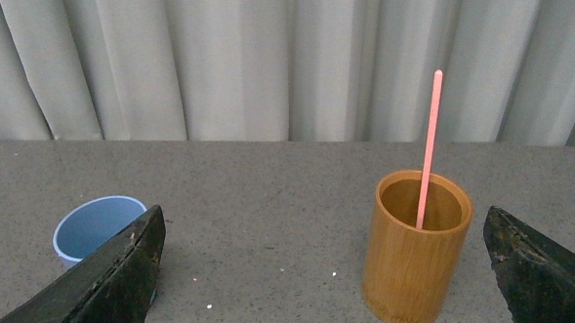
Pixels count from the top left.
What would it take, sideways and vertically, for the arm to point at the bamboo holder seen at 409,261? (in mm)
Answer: 95 millimetres right and 188 millimetres down
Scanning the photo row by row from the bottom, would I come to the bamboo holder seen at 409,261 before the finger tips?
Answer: yes
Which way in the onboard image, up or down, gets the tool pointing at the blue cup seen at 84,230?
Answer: down
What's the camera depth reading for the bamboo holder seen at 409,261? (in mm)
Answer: 323 millimetres
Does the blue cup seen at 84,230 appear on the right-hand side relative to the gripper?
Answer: no
